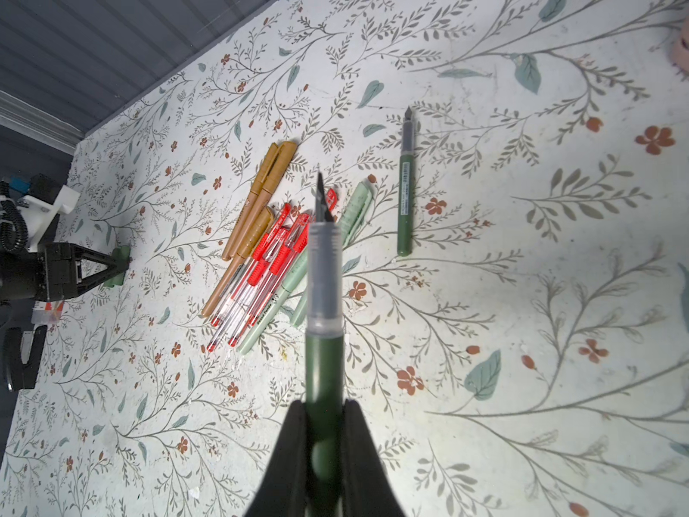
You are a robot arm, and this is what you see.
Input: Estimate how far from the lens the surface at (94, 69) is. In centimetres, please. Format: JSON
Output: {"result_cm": 52.5}
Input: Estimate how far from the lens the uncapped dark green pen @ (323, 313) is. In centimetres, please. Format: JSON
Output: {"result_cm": 8.1}
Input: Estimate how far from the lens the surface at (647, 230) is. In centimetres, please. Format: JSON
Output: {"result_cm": 17.8}
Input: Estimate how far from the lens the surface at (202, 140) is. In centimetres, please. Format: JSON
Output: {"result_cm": 40.4}
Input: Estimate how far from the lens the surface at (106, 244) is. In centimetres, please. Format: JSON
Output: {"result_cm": 47.2}
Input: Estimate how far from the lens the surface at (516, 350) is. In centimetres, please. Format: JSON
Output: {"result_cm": 19.3}
